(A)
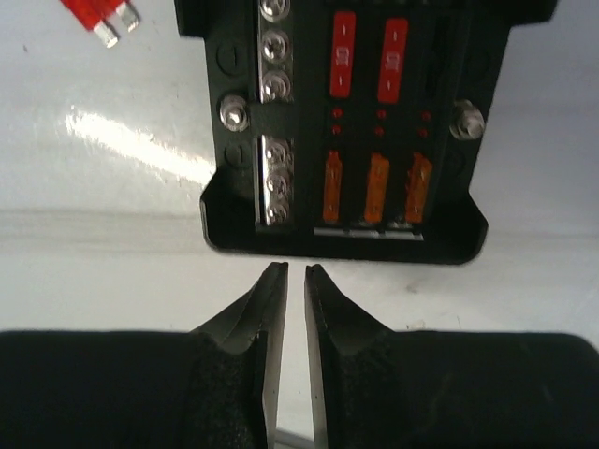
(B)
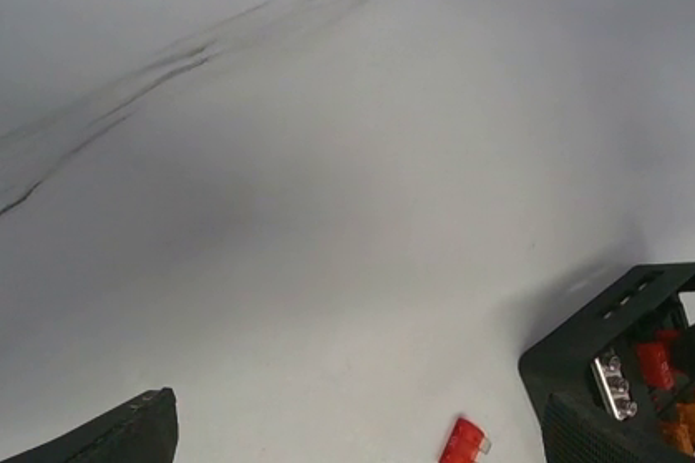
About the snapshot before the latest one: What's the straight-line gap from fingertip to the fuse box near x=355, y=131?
About 6.6 cm.
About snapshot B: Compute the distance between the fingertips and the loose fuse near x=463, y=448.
About 10.6 cm.
